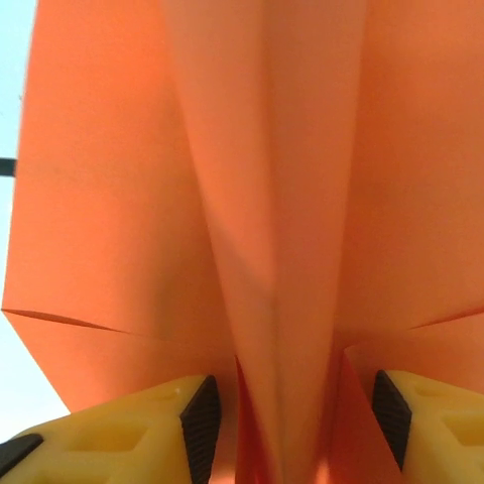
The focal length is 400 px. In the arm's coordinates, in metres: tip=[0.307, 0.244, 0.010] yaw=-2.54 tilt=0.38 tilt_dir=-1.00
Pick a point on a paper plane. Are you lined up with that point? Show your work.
Paper plane: pixel (277, 182)
Where the gripper would land: (294, 393)
Error right in the picture ≈ -0.002 m
Error up in the picture ≈ 0.048 m
Picture right, in the arm's axes = (cos(yaw), sin(yaw)) = (cos(-2.54), sin(-2.54)) = (-0.824, -0.566)
Picture up, in the arm's axes = (-sin(yaw), cos(yaw)) = (0.566, -0.824)
Move = error right × picture right + error up × picture up = -0.002 × (-0.824, -0.566) + 0.048 × (0.566, -0.824) = (0.029, -0.038) m
Target = tip + move = (0.307, 0.244) + (0.029, -0.038) = (0.336, 0.206) m
Distance to move = √(0.029² + (-0.038)²) = 0.048 m
Lined up (within 0.02 m)? 0.048 ≥ 0.02, so no
